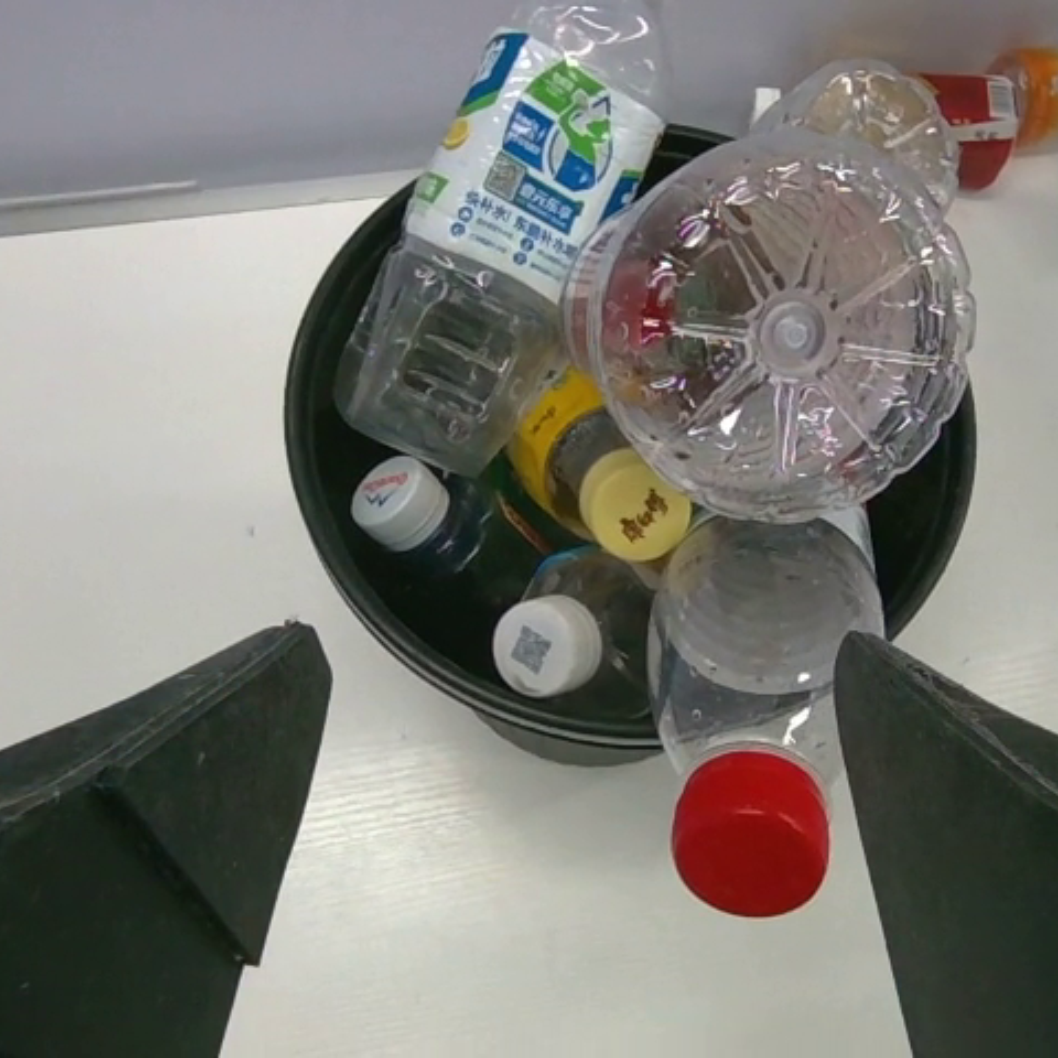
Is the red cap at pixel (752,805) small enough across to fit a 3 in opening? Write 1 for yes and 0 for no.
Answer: 1
